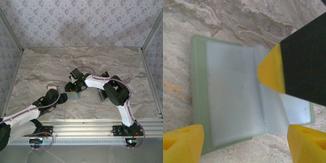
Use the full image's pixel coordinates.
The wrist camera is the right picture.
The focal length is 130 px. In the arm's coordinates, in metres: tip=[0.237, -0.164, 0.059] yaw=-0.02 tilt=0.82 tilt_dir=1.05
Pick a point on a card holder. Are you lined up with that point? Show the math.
Card holder: at (201, 102)
Spot straight below the gripper: (226, 127)
Gap right in the image ≈ -0.024 m
Gap up in the image ≈ 0.024 m
Image right, in the arm's axes = (cos(yaw), sin(yaw)) = (cos(-0.02), sin(-0.02)) = (1.000, -0.020)
Image up, in the arm's axes = (-sin(yaw), cos(yaw)) = (0.020, 1.000)
Move = gap right × image right + gap up × image up = -0.024 × (1.000, -0.020) + 0.024 × (0.020, 1.000) = (-0.024, 0.024) m
Goal = tip + move = (0.237, -0.164) + (-0.024, 0.024) = (0.213, -0.140) m
Length of the move = √((-0.024)² + 0.024²) = 0.034 m
Lined up (within 0.02 m)? 0.034 ≥ 0.02, so no
